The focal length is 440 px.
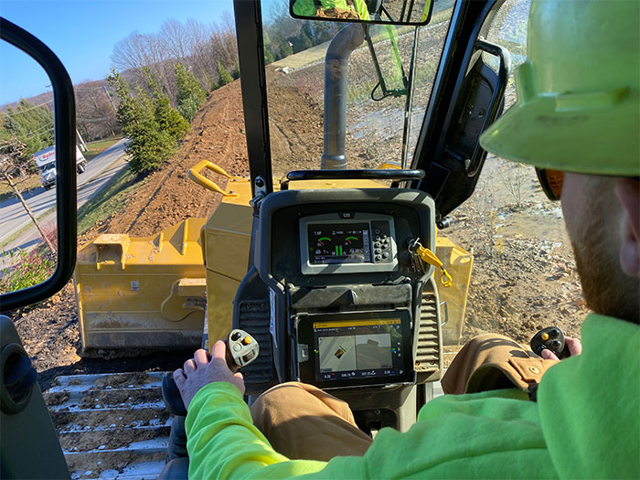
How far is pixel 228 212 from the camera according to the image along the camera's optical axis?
3.17 m

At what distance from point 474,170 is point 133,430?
2.80 m

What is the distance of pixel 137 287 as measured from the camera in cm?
387

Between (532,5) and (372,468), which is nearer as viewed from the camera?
(372,468)

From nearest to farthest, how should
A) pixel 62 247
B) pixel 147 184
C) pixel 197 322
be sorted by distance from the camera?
pixel 62 247
pixel 197 322
pixel 147 184

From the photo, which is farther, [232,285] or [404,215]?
[232,285]

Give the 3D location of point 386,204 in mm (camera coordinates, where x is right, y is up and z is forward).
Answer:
(321, 172, 2139)

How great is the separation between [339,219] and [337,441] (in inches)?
39.6

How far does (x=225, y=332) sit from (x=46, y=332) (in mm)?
3219

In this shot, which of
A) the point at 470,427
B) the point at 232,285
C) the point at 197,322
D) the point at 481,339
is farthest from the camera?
the point at 197,322

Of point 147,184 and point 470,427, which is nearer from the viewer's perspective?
point 470,427

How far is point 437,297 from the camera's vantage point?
2.30 metres

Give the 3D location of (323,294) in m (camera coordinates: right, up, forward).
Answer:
(0.01, -0.25, 2.03)

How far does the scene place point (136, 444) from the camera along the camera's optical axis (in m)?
2.92

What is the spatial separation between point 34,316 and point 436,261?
5653mm

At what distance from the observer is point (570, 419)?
55 centimetres

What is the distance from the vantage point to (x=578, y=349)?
163cm

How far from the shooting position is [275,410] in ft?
4.92

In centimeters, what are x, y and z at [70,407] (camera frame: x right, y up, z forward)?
(-184, -124, 327)

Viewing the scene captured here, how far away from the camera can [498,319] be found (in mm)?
4598

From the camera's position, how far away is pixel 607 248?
615 mm

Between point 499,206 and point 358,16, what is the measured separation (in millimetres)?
4806

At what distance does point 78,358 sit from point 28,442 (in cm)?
397
